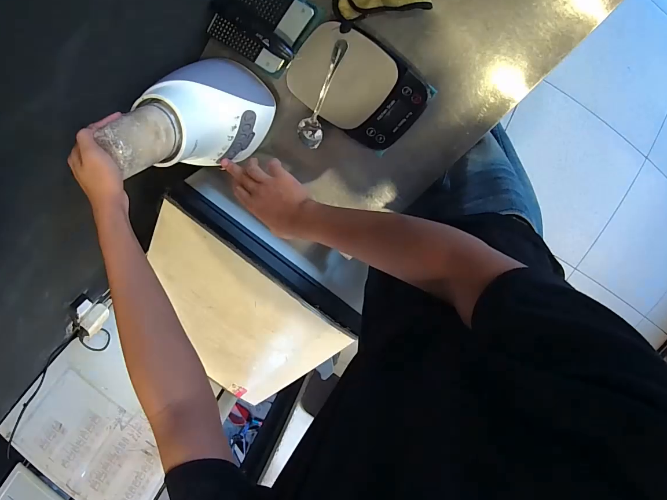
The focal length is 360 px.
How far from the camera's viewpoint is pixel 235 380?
98.6 centimetres

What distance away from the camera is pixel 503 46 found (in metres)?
0.415

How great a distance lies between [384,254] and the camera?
38.6 cm

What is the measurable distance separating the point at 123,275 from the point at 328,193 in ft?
1.305

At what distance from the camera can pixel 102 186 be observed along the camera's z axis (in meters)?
0.338

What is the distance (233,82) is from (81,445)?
0.956m

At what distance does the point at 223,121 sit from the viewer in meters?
0.495

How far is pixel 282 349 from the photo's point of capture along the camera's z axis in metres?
0.814

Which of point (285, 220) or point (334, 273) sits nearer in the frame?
point (285, 220)

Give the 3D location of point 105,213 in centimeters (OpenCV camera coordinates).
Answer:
(-25.5, -4.6, 34.2)

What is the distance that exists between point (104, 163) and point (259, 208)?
9.36 inches

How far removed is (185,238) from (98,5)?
1.662 feet

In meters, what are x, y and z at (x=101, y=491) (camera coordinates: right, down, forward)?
(-0.598, 0.633, 0.626)

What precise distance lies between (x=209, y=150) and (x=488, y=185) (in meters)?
0.440

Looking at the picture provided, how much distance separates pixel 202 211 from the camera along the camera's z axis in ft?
2.232

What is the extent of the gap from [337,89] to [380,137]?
10.2cm

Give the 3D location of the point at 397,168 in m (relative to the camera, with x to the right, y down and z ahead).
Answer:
(0.106, -0.135, 0.573)

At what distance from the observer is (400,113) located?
508mm

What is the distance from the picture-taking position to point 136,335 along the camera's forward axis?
0.312 m
